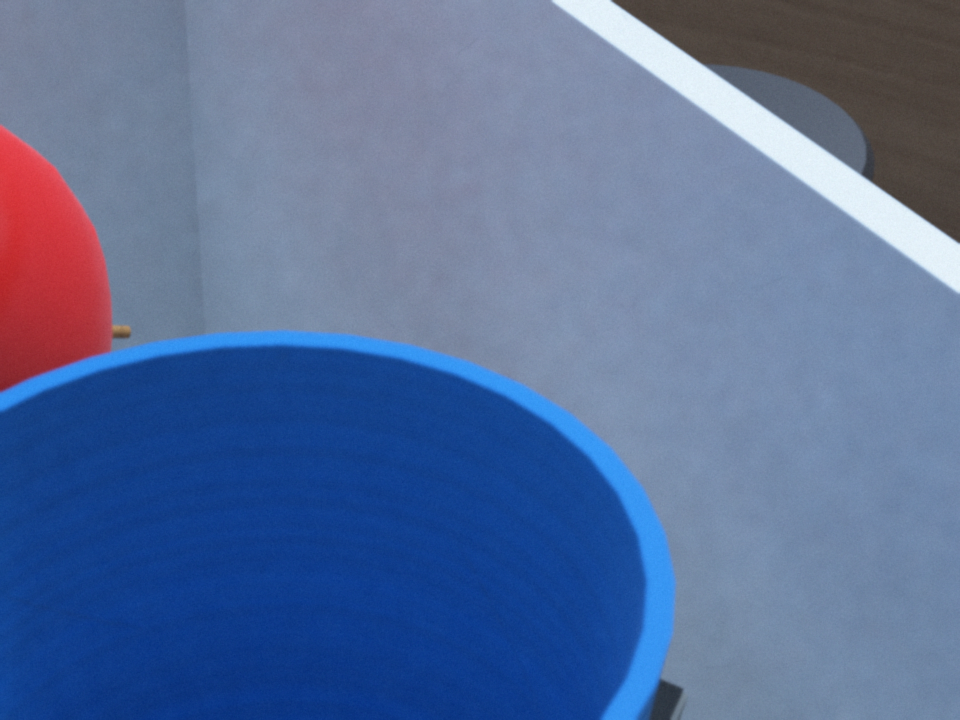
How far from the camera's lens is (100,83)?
1.635ft

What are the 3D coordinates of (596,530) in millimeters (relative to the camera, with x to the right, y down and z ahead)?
(13, 19, 249)

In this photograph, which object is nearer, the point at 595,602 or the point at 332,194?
the point at 595,602

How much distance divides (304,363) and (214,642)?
0.139 ft

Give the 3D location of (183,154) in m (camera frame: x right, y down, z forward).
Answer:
(-0.071, -0.049, 0.523)

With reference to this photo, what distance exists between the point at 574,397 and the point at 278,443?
142 mm

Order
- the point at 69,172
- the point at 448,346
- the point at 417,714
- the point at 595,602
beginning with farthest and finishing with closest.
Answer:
the point at 69,172 → the point at 448,346 → the point at 417,714 → the point at 595,602

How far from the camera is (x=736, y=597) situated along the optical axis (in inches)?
15.07

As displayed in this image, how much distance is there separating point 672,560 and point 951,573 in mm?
78

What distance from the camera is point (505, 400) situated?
258 mm

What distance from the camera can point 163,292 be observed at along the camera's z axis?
0.543m

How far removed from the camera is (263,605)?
0.283 metres

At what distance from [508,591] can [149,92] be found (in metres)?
0.269

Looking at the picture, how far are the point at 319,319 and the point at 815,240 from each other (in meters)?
0.187

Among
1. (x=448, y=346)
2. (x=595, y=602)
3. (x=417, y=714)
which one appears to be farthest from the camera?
(x=448, y=346)

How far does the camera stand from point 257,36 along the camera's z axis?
1.551 feet

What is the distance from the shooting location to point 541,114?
38.4cm

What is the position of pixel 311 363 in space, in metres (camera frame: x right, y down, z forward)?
(-0.021, 0.000, 0.268)

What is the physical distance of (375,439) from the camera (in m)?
0.270

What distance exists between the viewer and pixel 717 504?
1.240 ft

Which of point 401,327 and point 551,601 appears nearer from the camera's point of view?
point 551,601

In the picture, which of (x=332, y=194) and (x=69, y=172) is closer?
(x=332, y=194)
